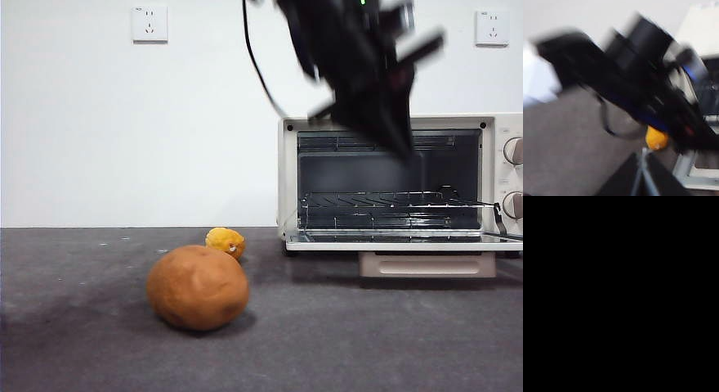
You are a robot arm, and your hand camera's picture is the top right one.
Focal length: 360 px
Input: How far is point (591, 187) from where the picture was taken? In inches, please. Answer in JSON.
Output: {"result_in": 29.3}
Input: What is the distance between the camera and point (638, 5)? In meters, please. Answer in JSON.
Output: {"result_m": 1.046}
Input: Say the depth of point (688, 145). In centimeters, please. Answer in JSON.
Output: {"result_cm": 49.5}
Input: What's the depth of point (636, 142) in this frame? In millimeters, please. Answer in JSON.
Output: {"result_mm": 798}
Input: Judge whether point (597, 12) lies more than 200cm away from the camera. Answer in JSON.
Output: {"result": false}
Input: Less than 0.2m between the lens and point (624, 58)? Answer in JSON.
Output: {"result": false}
